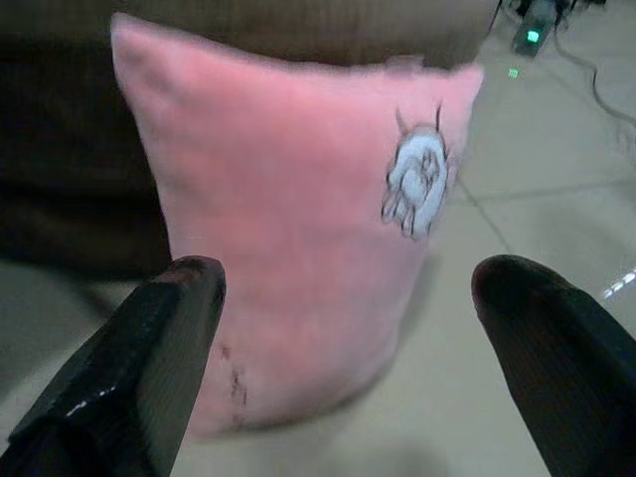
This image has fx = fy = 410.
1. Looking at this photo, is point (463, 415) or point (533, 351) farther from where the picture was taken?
The farther one is point (463, 415).
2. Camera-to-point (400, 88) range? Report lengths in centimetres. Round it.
Close to 30 centimetres.
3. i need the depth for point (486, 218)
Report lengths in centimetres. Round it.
The camera is 77 centimetres from point (486, 218).
